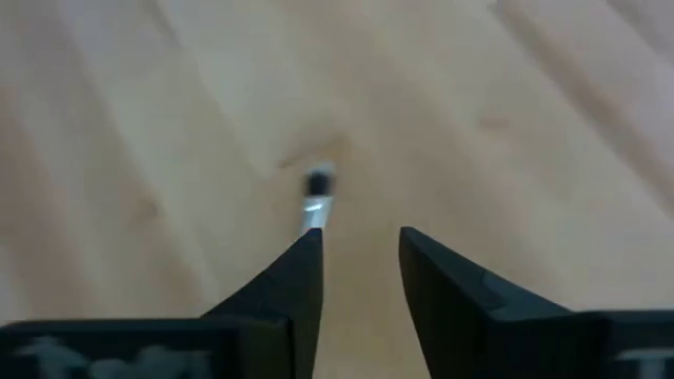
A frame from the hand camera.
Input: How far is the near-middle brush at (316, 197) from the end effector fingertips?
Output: 1.9 in
